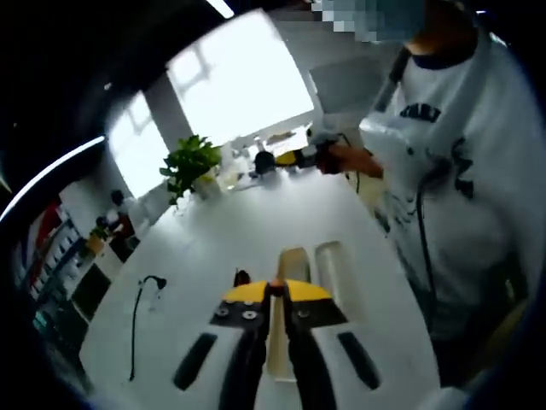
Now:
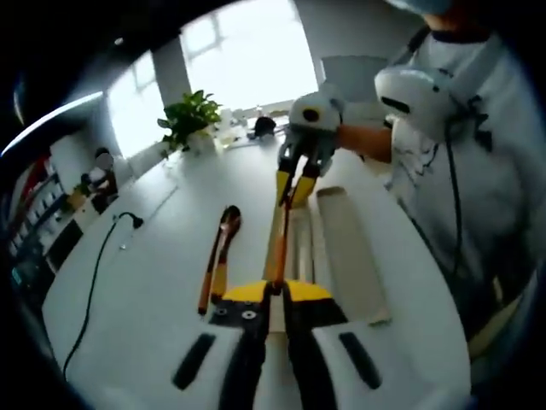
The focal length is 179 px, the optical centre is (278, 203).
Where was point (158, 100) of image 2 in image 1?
[158, 137]
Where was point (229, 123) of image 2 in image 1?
[230, 155]
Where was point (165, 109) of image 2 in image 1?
[166, 159]
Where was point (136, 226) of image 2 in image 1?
[160, 287]
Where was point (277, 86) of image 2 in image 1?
[272, 107]
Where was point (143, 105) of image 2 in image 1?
[144, 143]
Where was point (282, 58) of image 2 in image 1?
[271, 78]
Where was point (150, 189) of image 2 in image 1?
[167, 244]
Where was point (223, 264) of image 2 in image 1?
hidden
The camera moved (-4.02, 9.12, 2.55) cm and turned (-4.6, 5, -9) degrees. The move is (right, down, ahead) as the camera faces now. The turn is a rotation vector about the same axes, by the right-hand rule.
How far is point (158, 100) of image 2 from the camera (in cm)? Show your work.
Same point in image 1: (158, 137)
Lens distortion: too large to triangulate
Estimated depth ≈ 212.1 cm
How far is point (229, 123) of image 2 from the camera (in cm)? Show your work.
Same point in image 1: (230, 155)
Lens distortion: too large to triangulate
Estimated depth ≈ 144.1 cm
